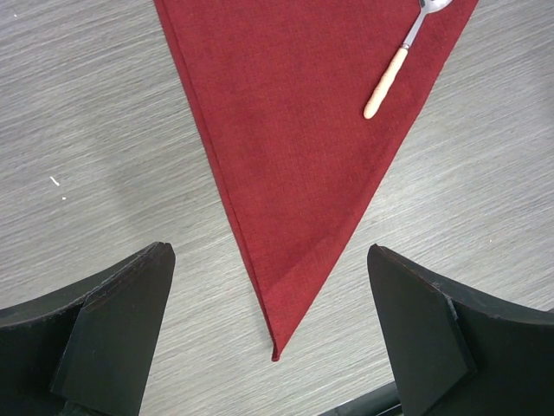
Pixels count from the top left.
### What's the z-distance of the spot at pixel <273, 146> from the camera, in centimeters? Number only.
33.0

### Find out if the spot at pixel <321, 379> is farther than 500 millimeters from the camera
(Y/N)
N

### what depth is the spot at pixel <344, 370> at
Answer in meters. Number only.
0.370

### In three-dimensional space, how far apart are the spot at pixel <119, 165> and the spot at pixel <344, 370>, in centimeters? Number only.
31.5

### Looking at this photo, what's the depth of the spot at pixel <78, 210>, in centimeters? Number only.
31.8

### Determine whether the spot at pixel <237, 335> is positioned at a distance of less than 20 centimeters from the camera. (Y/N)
N

